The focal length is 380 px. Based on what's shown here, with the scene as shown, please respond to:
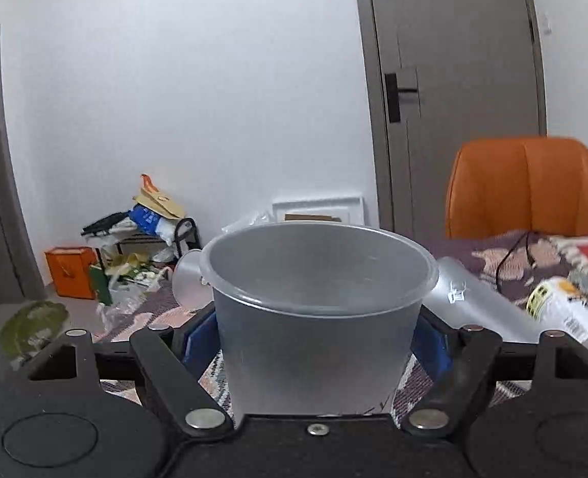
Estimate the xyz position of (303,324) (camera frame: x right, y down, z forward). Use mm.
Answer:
(2, 21, 94)

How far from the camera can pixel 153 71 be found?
183.5 cm

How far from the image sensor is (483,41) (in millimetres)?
1454

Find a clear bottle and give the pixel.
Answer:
[577, 325]

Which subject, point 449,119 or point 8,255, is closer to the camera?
point 449,119

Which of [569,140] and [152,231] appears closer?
[569,140]

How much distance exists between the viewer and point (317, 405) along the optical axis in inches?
4.07

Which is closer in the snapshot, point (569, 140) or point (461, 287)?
point (461, 287)

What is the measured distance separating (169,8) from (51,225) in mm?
1657

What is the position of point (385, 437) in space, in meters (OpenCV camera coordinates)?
(0.014, 0.032, 0.053)

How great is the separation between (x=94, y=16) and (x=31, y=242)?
1622 millimetres

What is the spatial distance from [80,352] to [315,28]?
6.105 feet

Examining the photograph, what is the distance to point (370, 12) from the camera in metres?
1.529

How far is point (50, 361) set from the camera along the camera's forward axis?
0.076 meters

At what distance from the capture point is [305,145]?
5.997 ft

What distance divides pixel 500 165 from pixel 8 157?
2855mm

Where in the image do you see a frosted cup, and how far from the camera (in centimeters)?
(317, 315), 9.2 centimeters

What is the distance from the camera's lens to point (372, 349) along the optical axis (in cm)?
9.8

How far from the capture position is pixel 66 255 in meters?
2.205
